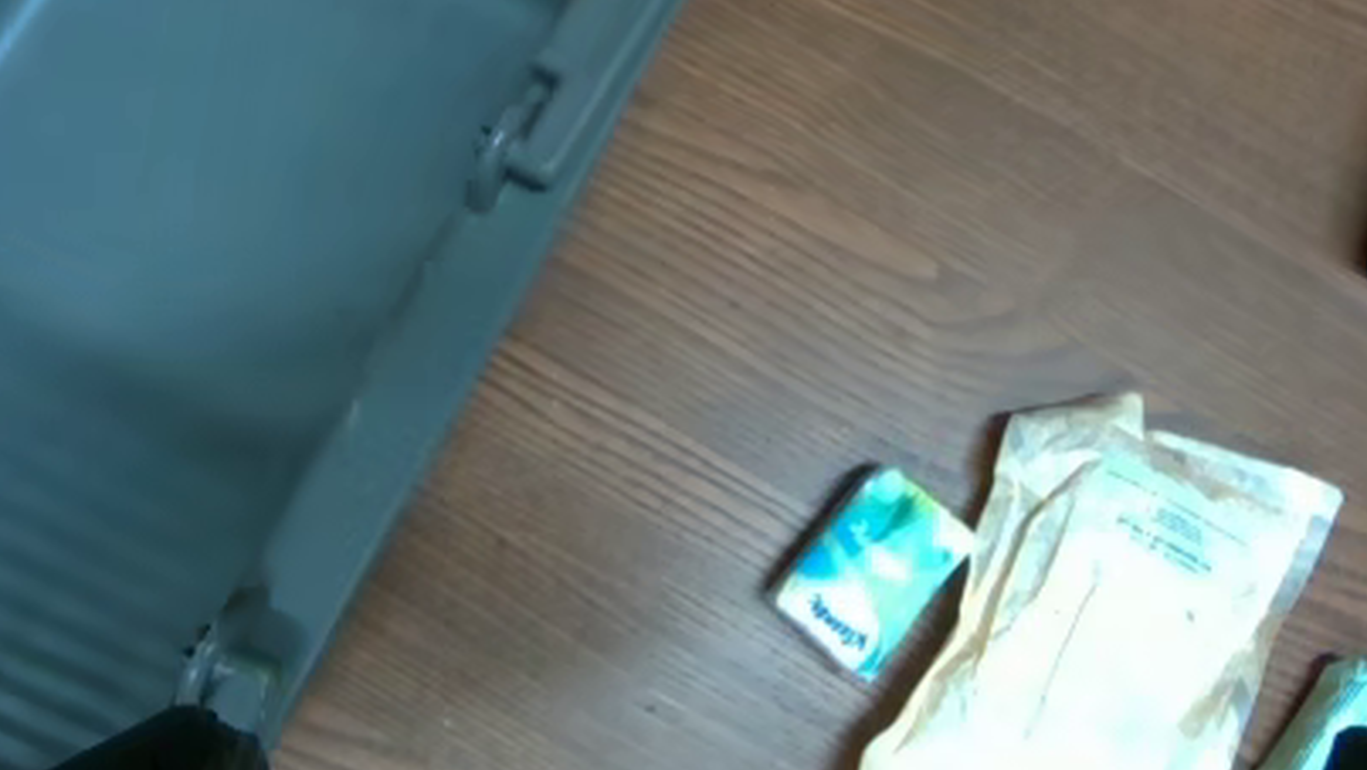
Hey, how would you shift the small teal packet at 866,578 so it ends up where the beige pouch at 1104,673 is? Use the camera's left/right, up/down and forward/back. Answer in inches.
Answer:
3.8 inches to the right, 1.5 inches down, 0.1 inches forward
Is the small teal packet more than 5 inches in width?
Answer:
nope
